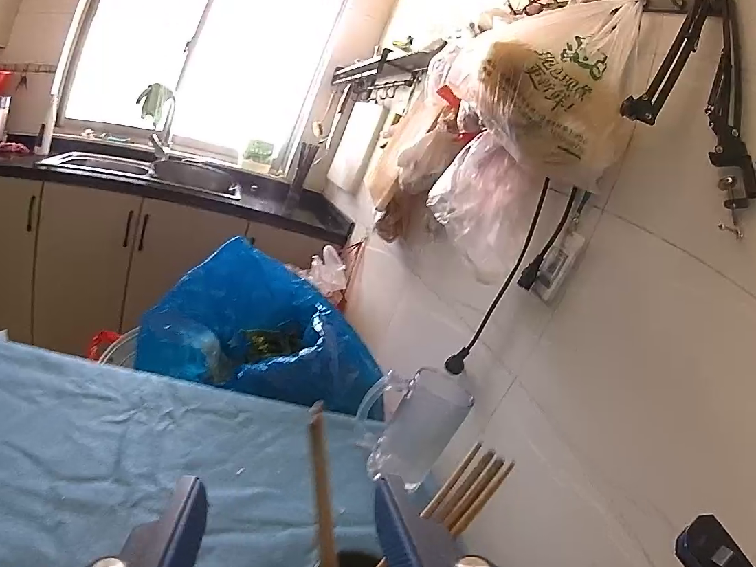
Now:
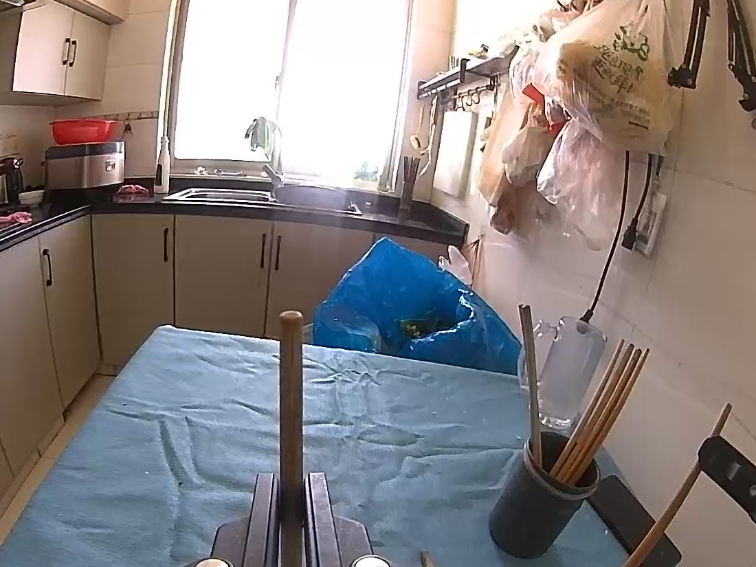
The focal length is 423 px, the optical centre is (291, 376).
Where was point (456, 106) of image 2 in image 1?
[369, 98]
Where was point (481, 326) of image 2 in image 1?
[329, 355]
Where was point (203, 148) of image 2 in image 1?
[95, 109]
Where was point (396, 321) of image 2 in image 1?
[240, 331]
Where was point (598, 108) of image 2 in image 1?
[523, 123]
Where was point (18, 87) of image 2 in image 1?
out of view
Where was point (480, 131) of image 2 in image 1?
[386, 128]
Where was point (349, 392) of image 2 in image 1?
[140, 439]
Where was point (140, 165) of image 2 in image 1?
[27, 121]
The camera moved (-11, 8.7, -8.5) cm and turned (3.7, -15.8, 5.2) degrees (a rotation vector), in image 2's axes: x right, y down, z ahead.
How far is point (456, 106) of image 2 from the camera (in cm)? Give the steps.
Same point in image 1: (369, 98)
Lens distortion: too large to triangulate
Estimated depth ≈ 140.3 cm
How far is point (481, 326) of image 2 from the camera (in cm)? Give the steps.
Same point in image 1: (329, 355)
Lens distortion: too large to triangulate
Estimated depth ≈ 72.8 cm
